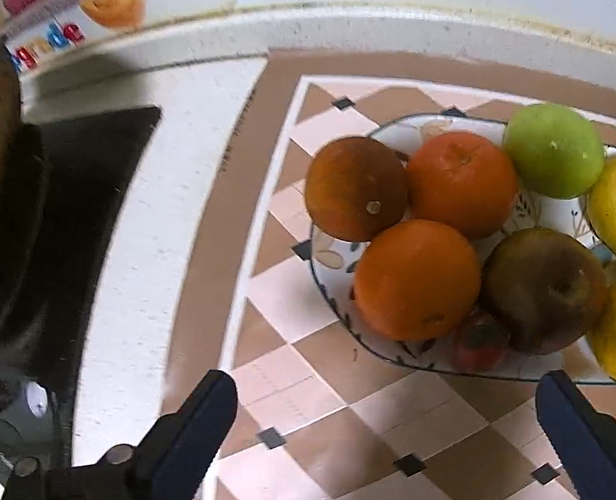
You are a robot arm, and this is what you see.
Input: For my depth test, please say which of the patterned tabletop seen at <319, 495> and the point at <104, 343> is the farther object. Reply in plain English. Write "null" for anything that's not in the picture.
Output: The point at <104, 343> is the farther one.
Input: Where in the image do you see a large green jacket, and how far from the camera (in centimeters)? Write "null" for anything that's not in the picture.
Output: null
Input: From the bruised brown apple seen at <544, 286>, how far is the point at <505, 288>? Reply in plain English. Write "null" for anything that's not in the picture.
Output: That's roughly 2.0cm.
